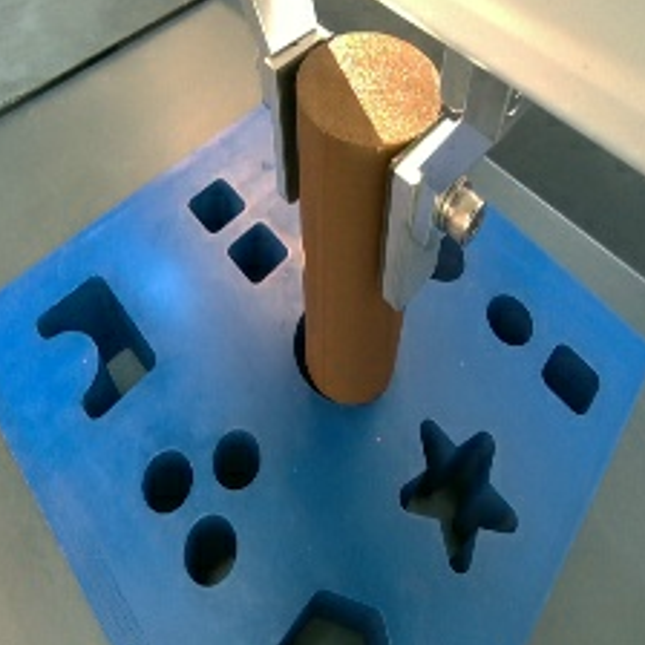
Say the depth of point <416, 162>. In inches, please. Roughly 4.2 in.
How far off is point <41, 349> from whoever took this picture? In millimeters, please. Roughly 191 mm.
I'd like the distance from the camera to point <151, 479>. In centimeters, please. Roughly 17.7 cm.
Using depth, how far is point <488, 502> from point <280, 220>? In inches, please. Roughly 5.4 in.
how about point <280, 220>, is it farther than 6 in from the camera Yes.
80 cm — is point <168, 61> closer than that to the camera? Yes.
